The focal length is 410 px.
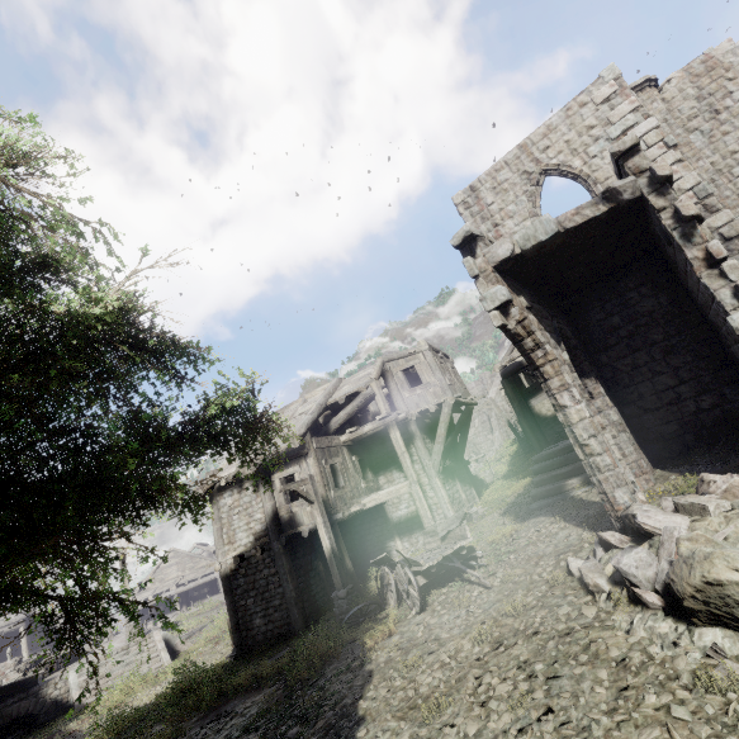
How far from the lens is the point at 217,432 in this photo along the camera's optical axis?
265 inches

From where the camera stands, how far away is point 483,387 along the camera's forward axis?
185ft

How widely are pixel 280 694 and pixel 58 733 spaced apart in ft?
48.7

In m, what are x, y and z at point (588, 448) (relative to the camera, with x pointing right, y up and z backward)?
(4.25, -1.52, -7.82)

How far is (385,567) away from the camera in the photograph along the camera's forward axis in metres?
11.5

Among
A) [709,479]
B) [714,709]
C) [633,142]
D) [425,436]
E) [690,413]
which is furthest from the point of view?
[425,436]

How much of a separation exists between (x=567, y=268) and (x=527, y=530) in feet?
23.9

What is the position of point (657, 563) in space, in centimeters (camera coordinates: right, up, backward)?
(389, -262, -547)

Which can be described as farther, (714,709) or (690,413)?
(690,413)

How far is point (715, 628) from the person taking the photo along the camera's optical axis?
4368 mm

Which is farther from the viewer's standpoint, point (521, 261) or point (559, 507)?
point (559, 507)

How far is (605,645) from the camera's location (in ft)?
16.9

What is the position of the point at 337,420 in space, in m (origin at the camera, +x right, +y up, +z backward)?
(-1.35, -2.16, -17.46)

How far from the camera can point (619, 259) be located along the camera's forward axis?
1064 centimetres

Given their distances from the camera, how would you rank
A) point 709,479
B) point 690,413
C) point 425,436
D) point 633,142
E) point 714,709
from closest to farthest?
point 714,709 → point 709,479 → point 633,142 → point 690,413 → point 425,436

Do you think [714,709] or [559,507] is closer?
[714,709]

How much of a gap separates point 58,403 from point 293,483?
8.73m

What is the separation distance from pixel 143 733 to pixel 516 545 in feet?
36.1

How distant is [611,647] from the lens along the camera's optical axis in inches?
198

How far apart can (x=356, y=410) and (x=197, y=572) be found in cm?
3768

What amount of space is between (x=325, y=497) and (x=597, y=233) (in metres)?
11.7

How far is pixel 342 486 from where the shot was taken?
16014 millimetres

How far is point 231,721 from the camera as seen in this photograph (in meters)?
9.03
